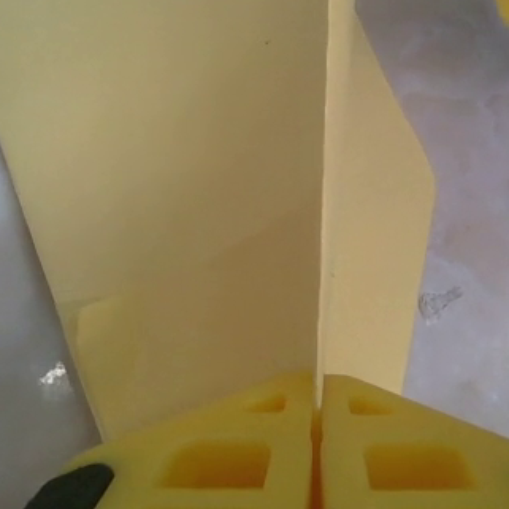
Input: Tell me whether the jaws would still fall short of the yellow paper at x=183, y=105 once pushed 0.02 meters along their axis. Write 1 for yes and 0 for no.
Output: 1
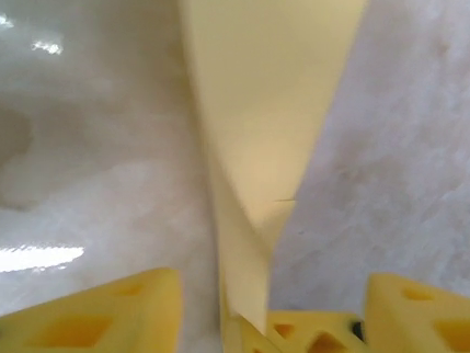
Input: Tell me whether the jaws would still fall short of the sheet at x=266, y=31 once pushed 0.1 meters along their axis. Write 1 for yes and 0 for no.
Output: 0
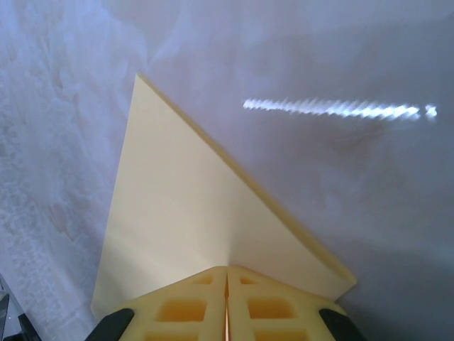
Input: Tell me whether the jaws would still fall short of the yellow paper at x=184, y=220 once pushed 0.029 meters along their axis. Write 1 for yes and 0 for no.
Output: 0
